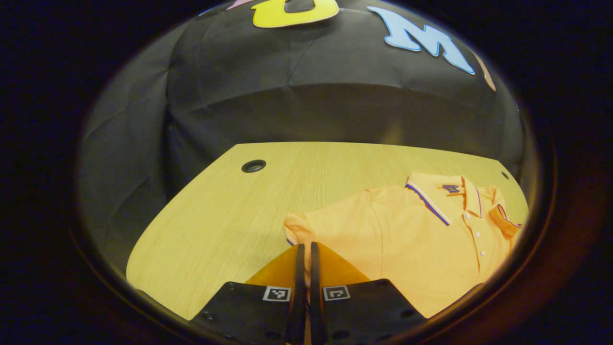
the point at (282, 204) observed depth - 20.7 cm
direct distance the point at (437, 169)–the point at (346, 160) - 21.9 cm
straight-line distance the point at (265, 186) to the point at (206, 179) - 14.2 cm
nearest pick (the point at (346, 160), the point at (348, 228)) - the point at (348, 228)
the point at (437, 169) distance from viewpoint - 25.1 cm
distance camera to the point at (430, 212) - 17.4 cm
